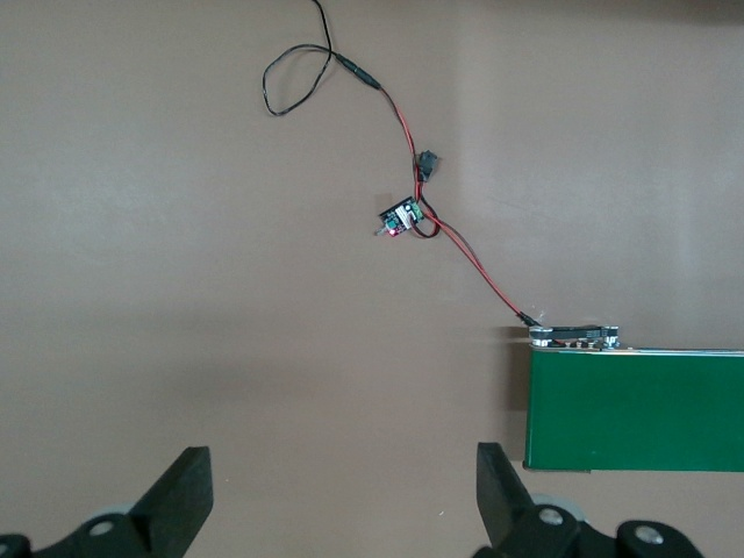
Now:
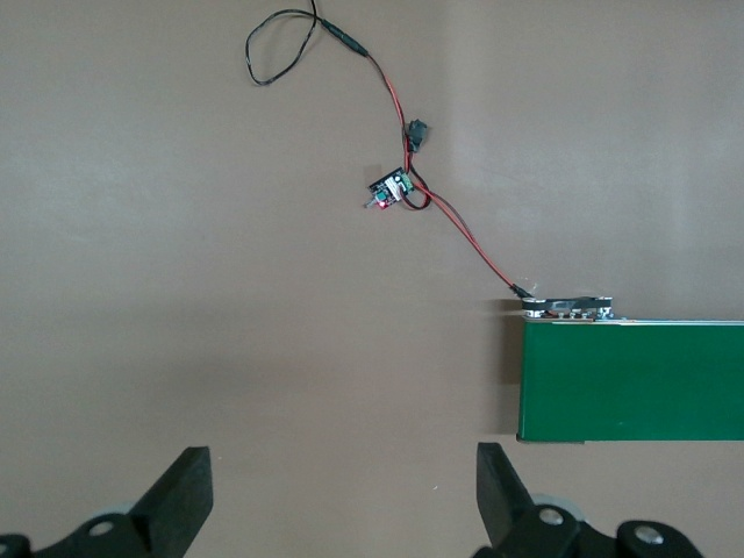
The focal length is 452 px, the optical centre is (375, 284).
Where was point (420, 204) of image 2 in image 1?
[429, 232]
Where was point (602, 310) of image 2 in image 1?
[609, 340]
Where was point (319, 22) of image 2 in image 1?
[333, 56]
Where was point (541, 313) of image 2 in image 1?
[548, 342]
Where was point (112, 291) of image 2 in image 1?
[126, 313]
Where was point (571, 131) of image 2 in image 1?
[578, 164]
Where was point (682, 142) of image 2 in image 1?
[687, 175]
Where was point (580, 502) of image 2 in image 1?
hidden
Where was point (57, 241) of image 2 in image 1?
[74, 263]
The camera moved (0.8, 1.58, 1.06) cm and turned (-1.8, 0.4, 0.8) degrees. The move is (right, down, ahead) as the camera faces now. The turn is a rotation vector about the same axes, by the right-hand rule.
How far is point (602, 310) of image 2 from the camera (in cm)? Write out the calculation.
Same point in image 1: (609, 340)
Lens distortion: small
With the camera's turn undone = (609, 340) rotated by (1.8, -0.4, -0.8) degrees = (605, 322)
Disparity in y = 322 − 310 = 12 px
Pixels from centre = 322 − 284 = 38 px
Depth = (focal length × move down − pixels from centre × move ahead) / disparity = (452 × 1.58 − 38 × 1.06) / 12 = (714.16 − 40.28) / 12 = 673.88 / 12 = 56.2 cm
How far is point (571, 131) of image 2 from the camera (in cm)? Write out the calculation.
Same point in image 1: (578, 164)
Lens distortion: small
With the camera's turn undone = (578, 164) rotated by (1.8, -0.4, -0.8) degrees = (574, 146)
Disparity in y = 146 − 131 = 15 px
Pixels from centre = 146 − 284 = -138 px
Depth = (focal length × move down − pixels from centre × move ahead) / disparity = (452 × 1.58 − (-138) × 1.06) / 15 = (714.16 − (-146.28)) / 15 = 860.44 / 15 = 57.4 cm
